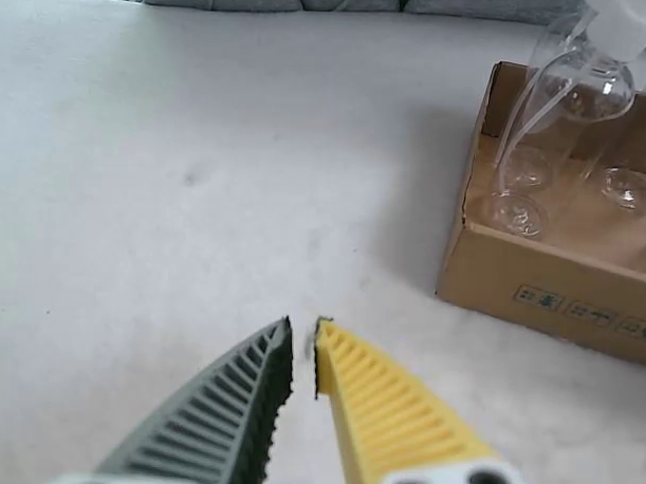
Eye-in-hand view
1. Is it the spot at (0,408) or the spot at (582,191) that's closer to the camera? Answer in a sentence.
Measured from the camera, the closer of the spot at (0,408) and the spot at (582,191) is the spot at (0,408).
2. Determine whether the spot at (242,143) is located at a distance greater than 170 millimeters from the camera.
Yes.
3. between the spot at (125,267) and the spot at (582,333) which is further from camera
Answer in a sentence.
Between the spot at (125,267) and the spot at (582,333), the greater distance from the camera belongs to the spot at (125,267).
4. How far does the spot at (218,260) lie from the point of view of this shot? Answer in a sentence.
The spot at (218,260) is at a depth of 303 millimeters.
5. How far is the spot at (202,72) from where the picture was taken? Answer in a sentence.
The spot at (202,72) has a depth from the camera of 443 millimeters.
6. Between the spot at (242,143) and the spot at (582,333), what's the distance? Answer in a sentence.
As the crow flies, the spot at (242,143) to the spot at (582,333) is 269 millimeters.
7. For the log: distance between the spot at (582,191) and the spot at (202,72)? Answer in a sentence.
The estimated distance from the spot at (202,72) to the spot at (582,191) is 336 millimeters.
